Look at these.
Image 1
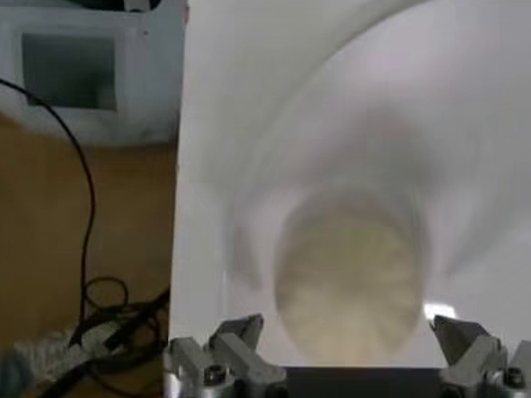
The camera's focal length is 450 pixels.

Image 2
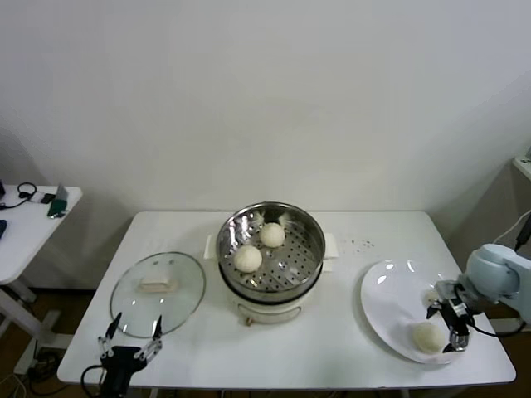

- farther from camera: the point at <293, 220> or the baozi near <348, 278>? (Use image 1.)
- The point at <293, 220>
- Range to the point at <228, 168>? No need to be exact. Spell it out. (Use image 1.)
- Twenty-eight centimetres
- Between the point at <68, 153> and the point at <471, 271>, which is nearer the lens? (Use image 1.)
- The point at <471, 271>
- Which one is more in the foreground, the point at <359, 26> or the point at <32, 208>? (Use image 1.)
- The point at <359, 26>
